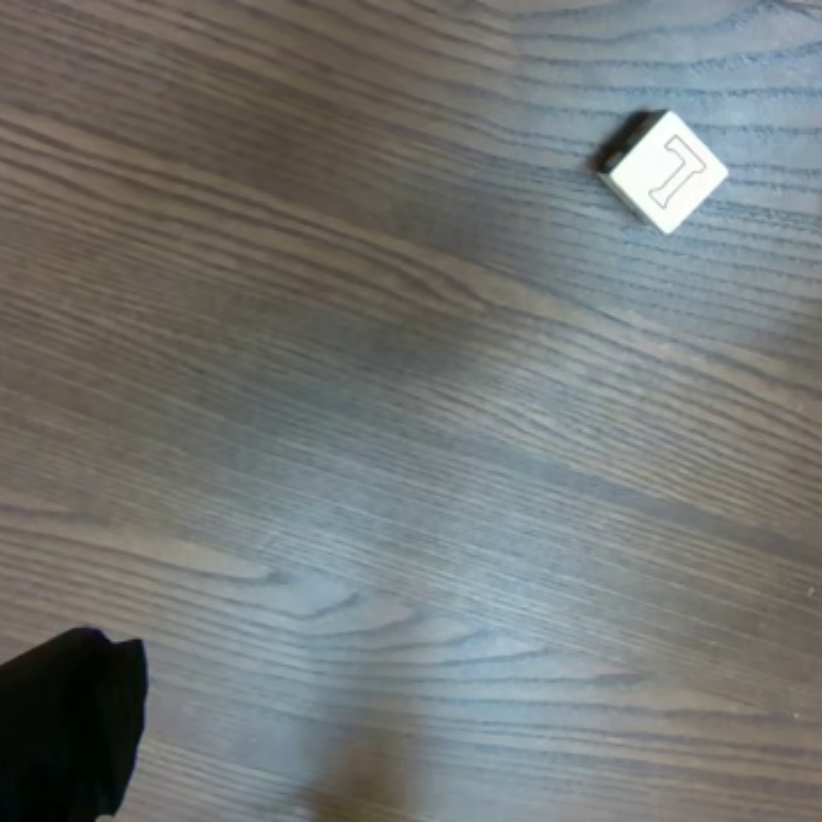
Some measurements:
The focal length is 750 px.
(1) How far forward along the gripper's axis does the white cube seen at (665, 172) sit relative to the gripper's fingertips, in inches? Roughly is fine.
Solution: Close to 8 inches.
(2) pointing line of jaws within 1.8 inches of the white cube seen at (665, 172)
Solution: no
